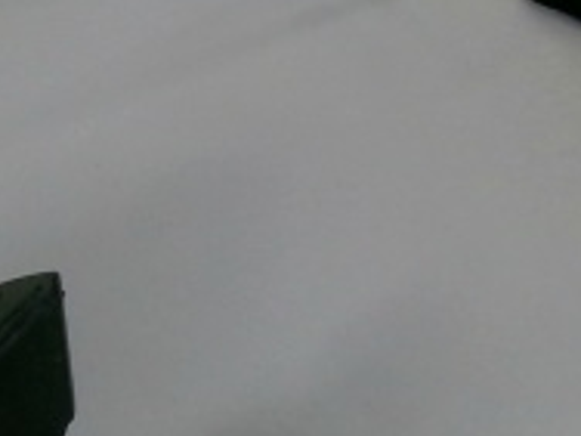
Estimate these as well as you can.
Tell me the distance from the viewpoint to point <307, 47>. 9.4 inches.
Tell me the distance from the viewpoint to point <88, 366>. 5.9 inches.
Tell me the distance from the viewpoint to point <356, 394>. 6.0 inches.
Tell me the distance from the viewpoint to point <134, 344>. 6.1 inches.
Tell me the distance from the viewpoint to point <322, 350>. 6.3 inches.
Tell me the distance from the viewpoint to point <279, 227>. 7.2 inches.
